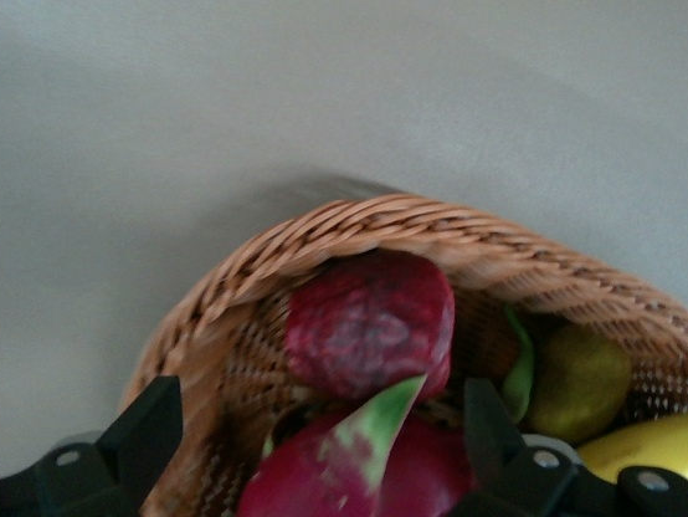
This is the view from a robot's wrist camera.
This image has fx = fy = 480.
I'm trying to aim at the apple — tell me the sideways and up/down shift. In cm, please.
right 1.9 cm and up 1.8 cm
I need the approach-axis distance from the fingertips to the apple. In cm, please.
4.1 cm
